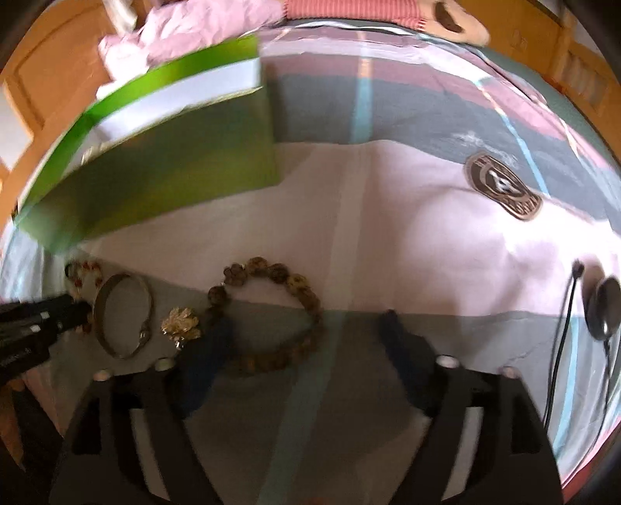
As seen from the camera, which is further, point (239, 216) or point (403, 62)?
point (403, 62)

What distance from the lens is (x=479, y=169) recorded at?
15.6 cm

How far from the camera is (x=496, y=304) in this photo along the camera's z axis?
109mm

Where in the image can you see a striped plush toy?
(369, 7)

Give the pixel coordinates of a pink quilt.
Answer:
[202, 23]

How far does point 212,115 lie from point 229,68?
200mm

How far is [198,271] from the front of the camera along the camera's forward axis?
13.4cm

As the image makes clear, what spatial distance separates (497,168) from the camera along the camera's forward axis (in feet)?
0.51

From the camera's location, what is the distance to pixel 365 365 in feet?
0.34

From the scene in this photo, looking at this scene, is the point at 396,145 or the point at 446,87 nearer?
the point at 396,145

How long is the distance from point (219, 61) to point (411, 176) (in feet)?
0.85

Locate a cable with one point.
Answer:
(603, 308)

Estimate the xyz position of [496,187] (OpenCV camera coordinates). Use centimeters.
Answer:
(15.4, -5.4, 14.4)

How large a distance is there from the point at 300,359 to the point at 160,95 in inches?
13.31

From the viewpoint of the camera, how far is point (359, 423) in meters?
0.09

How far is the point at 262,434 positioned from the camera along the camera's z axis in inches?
3.60

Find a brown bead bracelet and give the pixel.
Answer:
(271, 315)

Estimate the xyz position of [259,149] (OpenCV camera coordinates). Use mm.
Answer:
(-28, -61, 129)

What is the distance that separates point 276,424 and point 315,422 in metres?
0.02

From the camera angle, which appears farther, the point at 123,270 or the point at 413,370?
the point at 123,270

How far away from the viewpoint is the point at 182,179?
0.13 metres
